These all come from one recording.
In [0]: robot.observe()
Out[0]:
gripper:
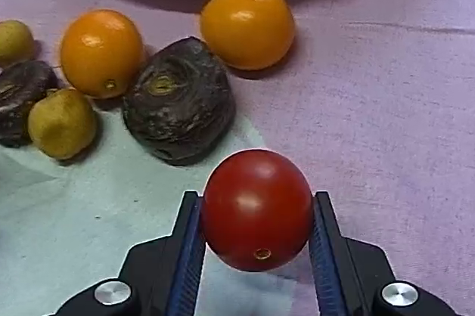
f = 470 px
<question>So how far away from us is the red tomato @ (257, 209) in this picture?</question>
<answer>The estimated depth of the red tomato @ (257, 209) from the camera is 4.1 inches.</answer>
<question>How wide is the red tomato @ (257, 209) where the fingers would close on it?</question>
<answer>The span of the red tomato @ (257, 209) from edge to edge is 1.0 inches.</answer>
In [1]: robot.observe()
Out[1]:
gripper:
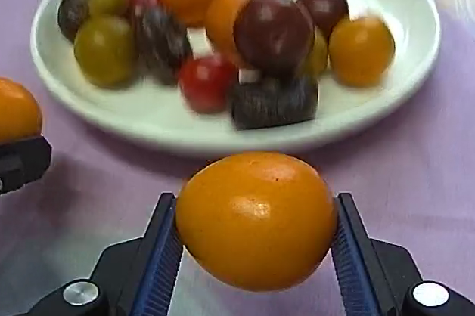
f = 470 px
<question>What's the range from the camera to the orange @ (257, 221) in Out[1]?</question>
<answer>The depth of the orange @ (257, 221) in Out[1] is 4.1 inches.</answer>
